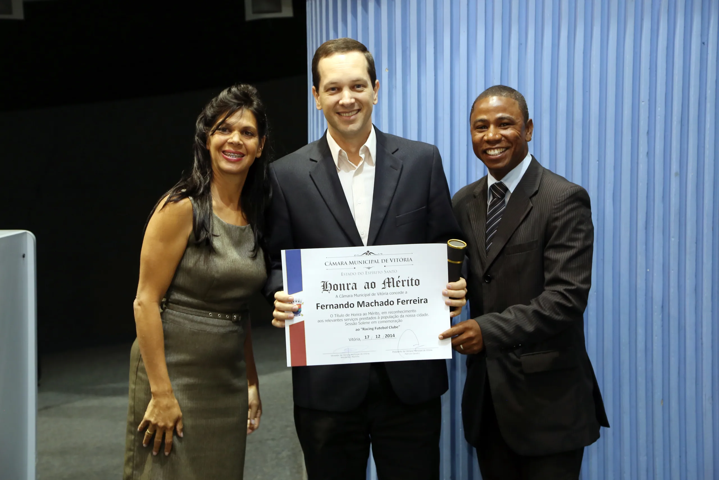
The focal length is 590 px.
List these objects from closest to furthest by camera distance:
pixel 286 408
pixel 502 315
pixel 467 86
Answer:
1. pixel 502 315
2. pixel 467 86
3. pixel 286 408

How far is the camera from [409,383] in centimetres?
176

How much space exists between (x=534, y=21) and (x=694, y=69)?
64 cm

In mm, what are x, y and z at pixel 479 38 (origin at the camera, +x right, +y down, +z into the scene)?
(497, -833, 2453)

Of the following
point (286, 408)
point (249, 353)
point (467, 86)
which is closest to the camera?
point (249, 353)

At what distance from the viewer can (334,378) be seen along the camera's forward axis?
1762 mm

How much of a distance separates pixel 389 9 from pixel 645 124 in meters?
1.16

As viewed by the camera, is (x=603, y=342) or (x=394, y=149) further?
(x=603, y=342)

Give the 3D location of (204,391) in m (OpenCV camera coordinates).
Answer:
(-0.49, 0.48, 1.89)

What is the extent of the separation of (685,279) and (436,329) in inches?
50.6

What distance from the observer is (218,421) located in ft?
6.27

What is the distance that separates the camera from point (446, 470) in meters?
2.64

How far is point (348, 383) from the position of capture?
69.0 inches

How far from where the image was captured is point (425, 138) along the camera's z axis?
2.60 meters

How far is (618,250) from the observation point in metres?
2.41

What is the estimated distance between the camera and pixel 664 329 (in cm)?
242

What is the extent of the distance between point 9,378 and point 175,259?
1.78 ft

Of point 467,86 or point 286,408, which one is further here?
point 286,408

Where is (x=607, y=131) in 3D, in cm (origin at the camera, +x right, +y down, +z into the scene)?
(99, -43, 238)

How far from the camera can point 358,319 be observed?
5.55 feet

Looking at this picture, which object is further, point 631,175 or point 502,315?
point 631,175

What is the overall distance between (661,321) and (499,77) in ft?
3.92

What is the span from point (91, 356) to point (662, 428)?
532cm
